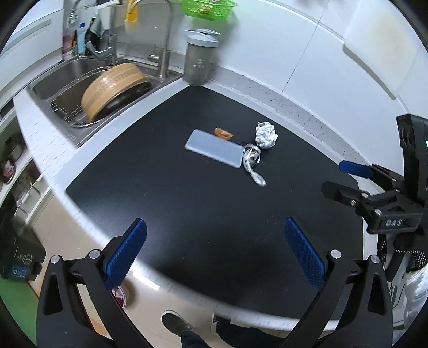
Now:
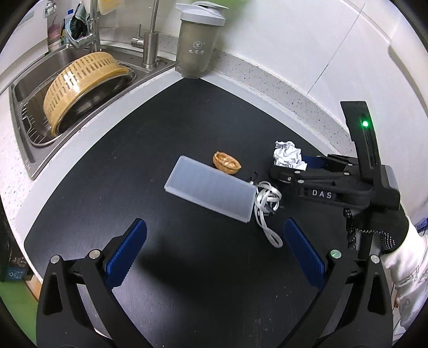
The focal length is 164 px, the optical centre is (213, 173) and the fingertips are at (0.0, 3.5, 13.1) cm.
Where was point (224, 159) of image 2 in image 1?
[222, 132]
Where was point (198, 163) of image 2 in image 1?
[206, 133]
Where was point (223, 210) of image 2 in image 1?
[222, 159]
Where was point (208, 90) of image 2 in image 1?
[208, 93]
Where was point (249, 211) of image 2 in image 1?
[239, 161]
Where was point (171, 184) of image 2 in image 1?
[189, 144]
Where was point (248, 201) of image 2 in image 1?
[238, 155]
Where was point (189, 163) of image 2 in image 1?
[200, 133]
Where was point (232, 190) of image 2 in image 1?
[228, 149]
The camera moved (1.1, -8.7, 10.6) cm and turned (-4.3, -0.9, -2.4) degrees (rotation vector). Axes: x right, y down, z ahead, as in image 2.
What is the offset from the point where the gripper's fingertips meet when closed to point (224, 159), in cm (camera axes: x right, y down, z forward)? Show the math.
Same point in image 1: (222, 132)
Lens distortion: small
Without the rotation = (222, 132) rotated by (4.3, 0.9, 2.4) degrees = (227, 119)
Disparity in y = 119 − 159 = -40 px
Pixels from centre = 119 − 173 = -54 px
Depth = (focal length × move down − pixels from centre × move ahead) / disparity = (164 × (-8.7) − (-54) × 10.6) / (-40) = (-1426.8 − (-572.4)) / (-40) = -854.4 / (-40) = 21.4 cm
Right of the camera = (x − centre x) × depth / focal length = (224 − 213) × 21.4 / 164 = 1.4 cm
Down from the camera = (y − centre y) × depth / focal length = (159 − 173) × 21.4 / 164 = -1.8 cm
From the fingertips = (right, down, depth) − fingertips = (1.4, -1.8, 21.4) − (0.0, 3.5, 13.1) = (1.4, -5.3, 8.3) cm
Is that point where the fingertips would close? no
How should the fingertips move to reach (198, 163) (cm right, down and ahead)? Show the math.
Same point in image 1: (206, 133)
Lens distortion: small
Without the rotation = (206, 133) rotated by (4.3, 0.9, 2.4) degrees = (210, 120)
Disparity in y = 120 − 163 = -43 px
Pixels from centre = 120 − 173 = -53 px
Depth = (focal length × move down − pixels from centre × move ahead) / disparity = (164 × (-8.7) − (-53) × 10.6) / (-43) = (-1426.8 − (-561.8)) / (-43) = -865 / (-43) = 20.1 cm
Right of the camera = (x − centre x) × depth / focal length = (198 − 213) × 20.1 / 164 = -1.8 cm
Down from the camera = (y − centre y) × depth / focal length = (163 − 173) × 20.1 / 164 = -1.2 cm
From the fingertips = (right, down, depth) − fingertips = (-1.8, -1.2, 20.1) − (0.0, 3.5, 13.1) = (-1.8, -4.7, 7.0) cm
Is that point where the fingertips would close? no
